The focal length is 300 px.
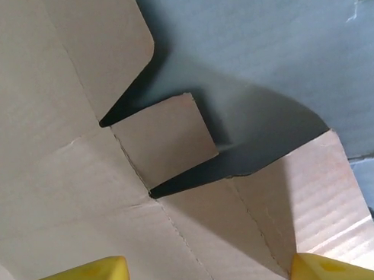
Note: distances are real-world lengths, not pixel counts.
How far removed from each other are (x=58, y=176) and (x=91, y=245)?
0.039 metres

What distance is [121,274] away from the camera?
8.6 centimetres

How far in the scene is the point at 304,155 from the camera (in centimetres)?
8.6

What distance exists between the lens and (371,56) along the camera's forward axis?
76mm

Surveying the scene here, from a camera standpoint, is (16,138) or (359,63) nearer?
(359,63)

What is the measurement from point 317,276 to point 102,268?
5.7cm

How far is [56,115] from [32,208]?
0.066m

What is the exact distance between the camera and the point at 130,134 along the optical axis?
10.3 cm

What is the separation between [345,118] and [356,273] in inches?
1.68

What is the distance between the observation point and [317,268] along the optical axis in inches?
2.93

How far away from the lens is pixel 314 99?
0.283 feet

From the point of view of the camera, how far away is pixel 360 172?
0.292 ft

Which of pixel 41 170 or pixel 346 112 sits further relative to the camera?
pixel 41 170

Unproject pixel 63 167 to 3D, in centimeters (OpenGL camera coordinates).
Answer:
(-5.3, -1.2, -13.0)

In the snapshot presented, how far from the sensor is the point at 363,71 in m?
0.078

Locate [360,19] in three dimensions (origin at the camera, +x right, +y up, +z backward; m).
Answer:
(0.044, 0.031, -0.075)

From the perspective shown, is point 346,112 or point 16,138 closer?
point 346,112

